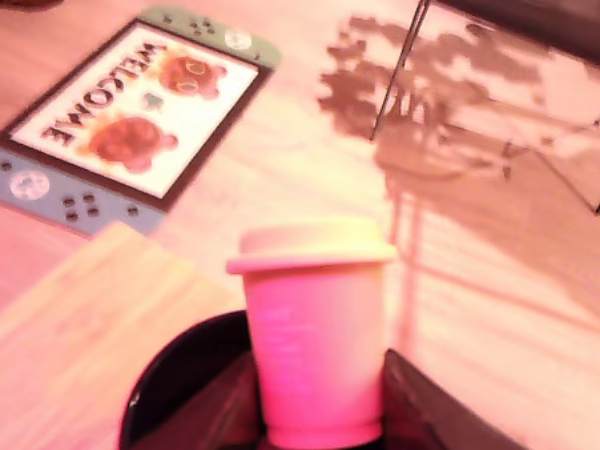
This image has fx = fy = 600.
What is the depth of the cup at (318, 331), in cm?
11.7
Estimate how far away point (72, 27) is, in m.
1.722
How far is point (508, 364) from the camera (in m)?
1.213
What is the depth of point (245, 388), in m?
0.109
